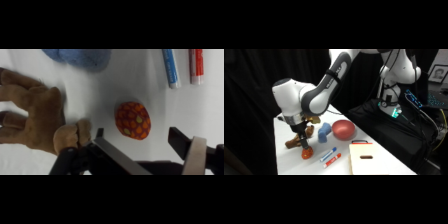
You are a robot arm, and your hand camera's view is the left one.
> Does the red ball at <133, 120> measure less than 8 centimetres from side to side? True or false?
true
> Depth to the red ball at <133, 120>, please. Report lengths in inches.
About 7.8 inches from the camera.
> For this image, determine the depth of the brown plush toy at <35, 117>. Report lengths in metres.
Maybe 0.189 metres.
